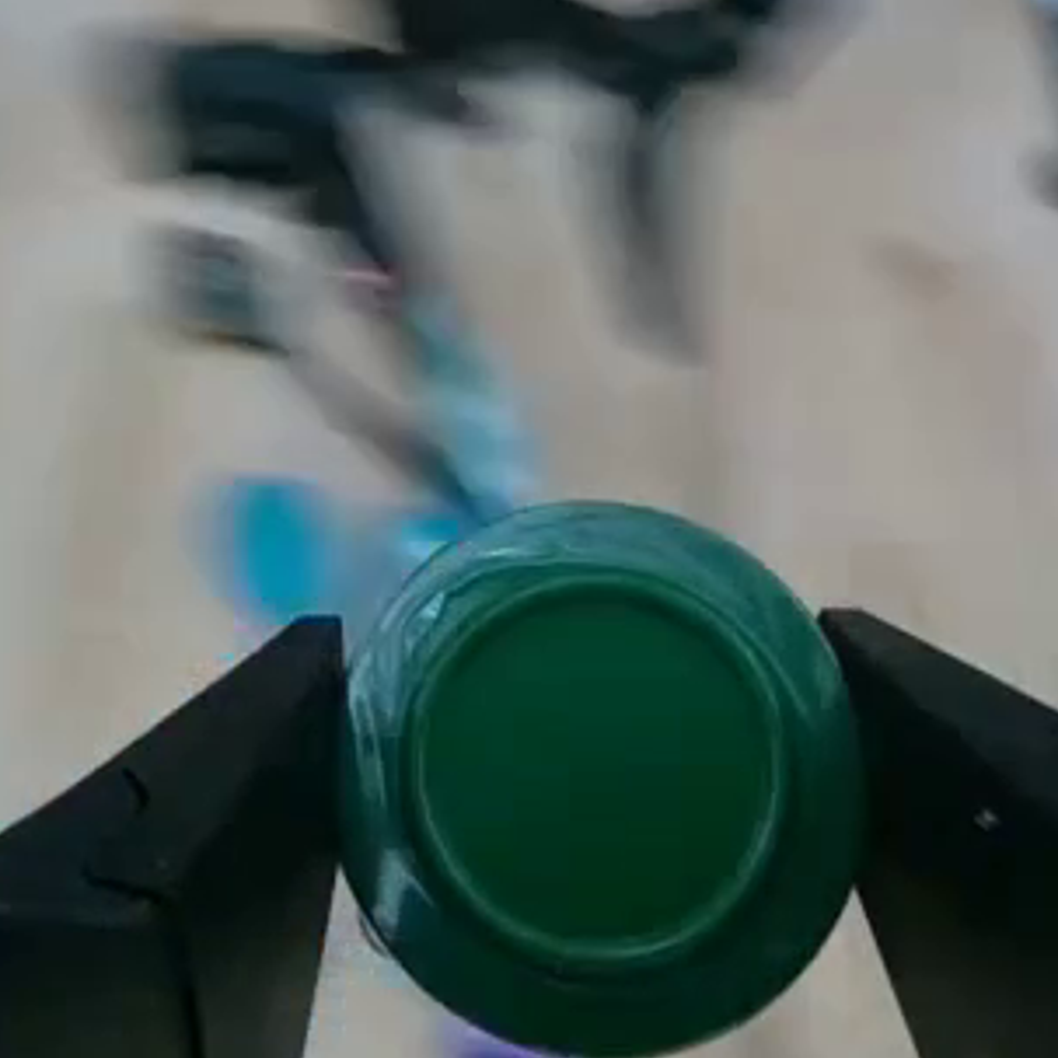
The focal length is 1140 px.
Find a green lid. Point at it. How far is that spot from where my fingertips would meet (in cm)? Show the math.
Where the fingertips would meet: pixel (571, 652), depth ≈ 11.0 cm
Green lid: pixel (602, 773), depth ≈ 8.8 cm
Forward = object depth - fingertip depth = 8.8 - 11.0 = -2.2 cm
Right of the fingertips ≈ 0.0 cm
Down from the fingertips ≈ 0.6 cm
Straight-line distance = sqrt(forward^2 + right^2 + down^2) = sqrt((-2.2)^2 + 0.0^2 + 0.6^2) = 2.3 cm
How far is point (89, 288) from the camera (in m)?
0.455
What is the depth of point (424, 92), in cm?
28.9
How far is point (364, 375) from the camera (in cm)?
43.6
